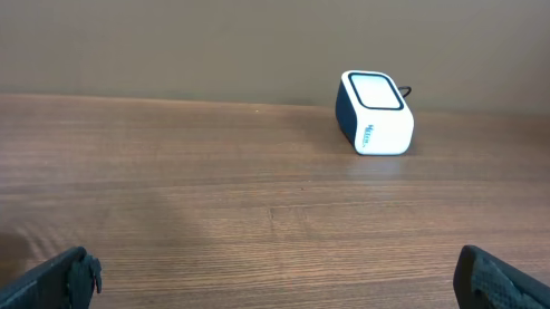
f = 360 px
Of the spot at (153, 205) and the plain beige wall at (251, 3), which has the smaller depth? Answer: the spot at (153, 205)
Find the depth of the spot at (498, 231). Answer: 411 mm
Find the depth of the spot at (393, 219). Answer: 410 mm
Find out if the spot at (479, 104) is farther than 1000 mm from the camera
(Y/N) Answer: N
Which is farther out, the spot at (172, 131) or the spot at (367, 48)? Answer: the spot at (367, 48)
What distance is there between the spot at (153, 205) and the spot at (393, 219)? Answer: 262 mm
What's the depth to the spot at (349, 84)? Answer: 540 mm
